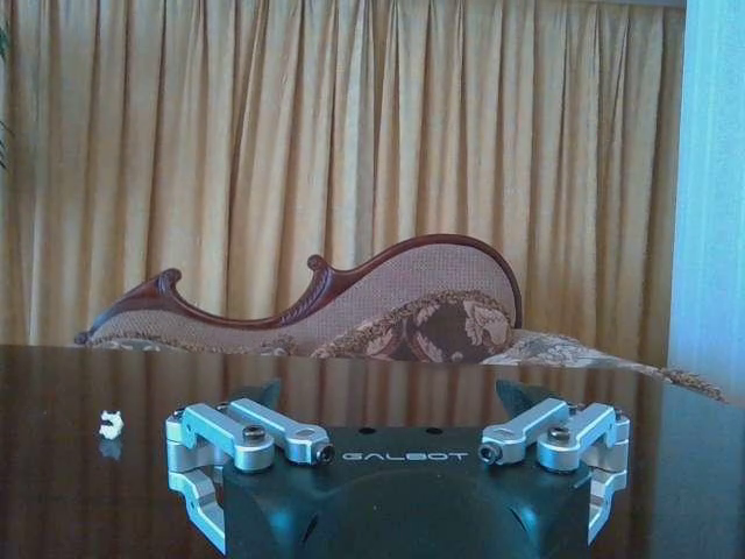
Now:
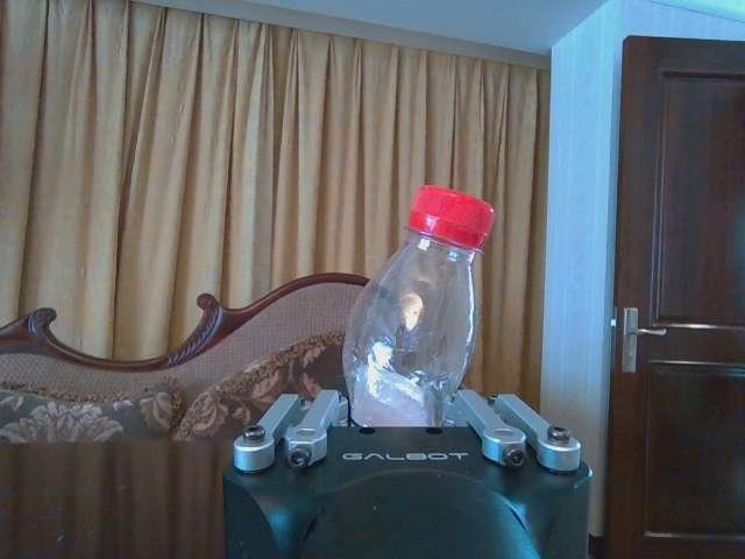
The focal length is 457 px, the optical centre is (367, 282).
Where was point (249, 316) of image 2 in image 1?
[358, 277]
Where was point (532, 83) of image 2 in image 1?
[657, 24]
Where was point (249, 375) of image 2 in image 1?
[363, 333]
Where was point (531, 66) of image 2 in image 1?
[656, 6]
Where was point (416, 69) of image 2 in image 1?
[522, 20]
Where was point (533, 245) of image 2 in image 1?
[655, 207]
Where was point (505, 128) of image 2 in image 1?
[624, 78]
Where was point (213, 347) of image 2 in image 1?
[324, 308]
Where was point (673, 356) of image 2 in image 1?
out of view
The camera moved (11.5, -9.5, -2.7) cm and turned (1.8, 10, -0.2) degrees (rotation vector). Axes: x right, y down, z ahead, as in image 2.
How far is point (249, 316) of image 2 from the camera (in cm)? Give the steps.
Match in image 1: (358, 277)
Lens distortion: small
Without the rotation = (358, 277) rotated by (-1.8, -10, 0.2) degrees = (277, 291)
Shift in x = 277 - 249 = 28 px
Pixels from centre = 277 - 367 = -90 px
Depth = (focal length * move right - pixels from centre * move ahead) / shift = (457 * 11.5 - (-90) * (-2.7)) / 28 = (5255.5 - 243) / 28 = 5012.5 / 28 = 179.0 cm
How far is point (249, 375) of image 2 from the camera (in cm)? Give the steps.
Match in image 1: (363, 333)
Lens distortion: small
Without the rotation = (363, 333) rotated by (-1.8, -10, 0.2) degrees = (282, 348)
Shift in x = 282 - 249 = 33 px
Pixels from centre = 282 - 367 = -85 px
Depth = (focal length * move right - pixels from centre * move ahead) / shift = (457 * 11.5 - (-85) * (-2.7)) / 33 = (5255.5 - 229.5) / 33 = 5026 / 33 = 152.3 cm
